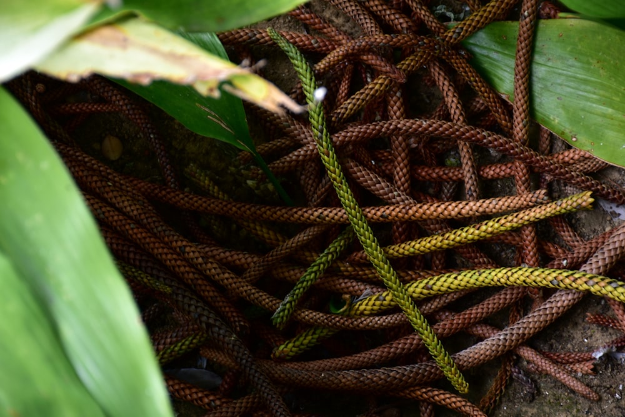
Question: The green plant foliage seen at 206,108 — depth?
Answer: Approximately 38.7 cm.

